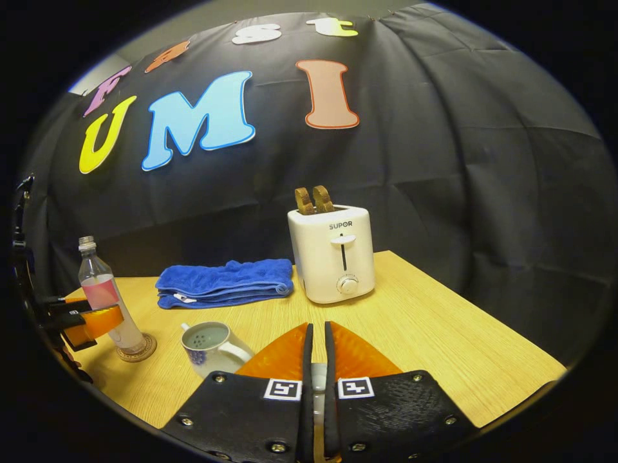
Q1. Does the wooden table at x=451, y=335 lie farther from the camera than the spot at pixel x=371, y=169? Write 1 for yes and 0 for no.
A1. 0

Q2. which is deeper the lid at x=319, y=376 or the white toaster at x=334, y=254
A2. the white toaster

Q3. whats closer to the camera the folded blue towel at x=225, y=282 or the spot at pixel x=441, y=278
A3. the folded blue towel at x=225, y=282

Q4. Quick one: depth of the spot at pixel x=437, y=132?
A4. 0.425 m

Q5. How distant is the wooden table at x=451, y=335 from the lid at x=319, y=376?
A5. 0.207 m

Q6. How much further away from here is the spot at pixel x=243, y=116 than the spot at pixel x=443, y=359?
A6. 0.307 m

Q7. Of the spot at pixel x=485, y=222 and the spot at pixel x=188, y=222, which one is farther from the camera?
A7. the spot at pixel x=188, y=222

